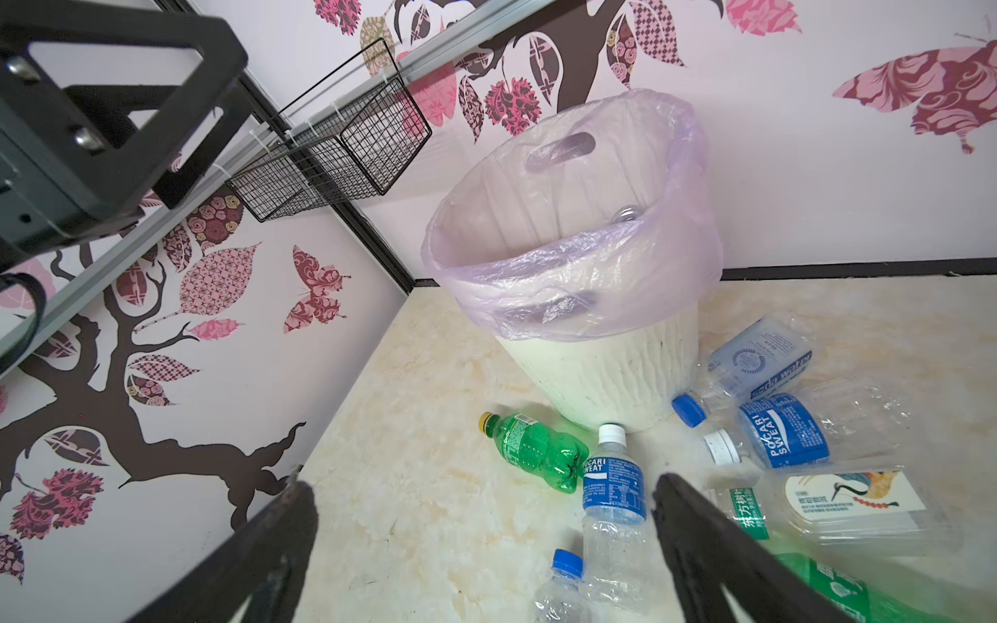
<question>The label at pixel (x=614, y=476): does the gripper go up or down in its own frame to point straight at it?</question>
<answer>down</answer>
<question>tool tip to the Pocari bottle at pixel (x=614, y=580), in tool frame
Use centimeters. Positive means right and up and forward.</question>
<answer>(13.8, -32.4, 13.7)</answer>
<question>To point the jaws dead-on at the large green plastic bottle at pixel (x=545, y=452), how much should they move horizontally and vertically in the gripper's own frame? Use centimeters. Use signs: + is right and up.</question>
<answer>(7.9, -26.7)</answer>
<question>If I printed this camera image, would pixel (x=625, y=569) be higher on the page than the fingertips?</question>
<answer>no</answer>
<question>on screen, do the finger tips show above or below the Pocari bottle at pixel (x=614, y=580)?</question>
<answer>above</answer>
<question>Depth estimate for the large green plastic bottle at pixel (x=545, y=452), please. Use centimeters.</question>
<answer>42.9</answer>
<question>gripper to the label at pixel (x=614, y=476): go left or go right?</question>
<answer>right</answer>
